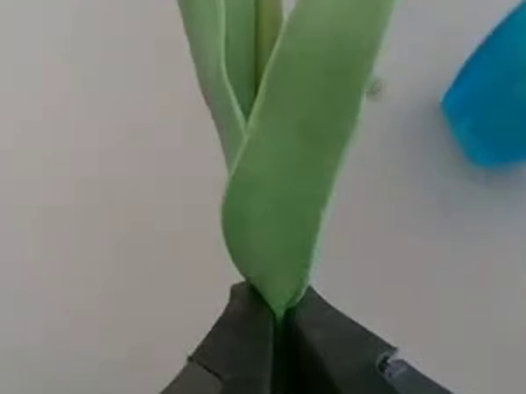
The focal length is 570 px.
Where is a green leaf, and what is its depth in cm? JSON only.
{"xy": [319, 71], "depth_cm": 9.1}
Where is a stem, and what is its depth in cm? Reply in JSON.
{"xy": [271, 7], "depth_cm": 9.9}
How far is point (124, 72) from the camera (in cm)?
26.7
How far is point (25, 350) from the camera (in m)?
0.227
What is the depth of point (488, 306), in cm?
29.1
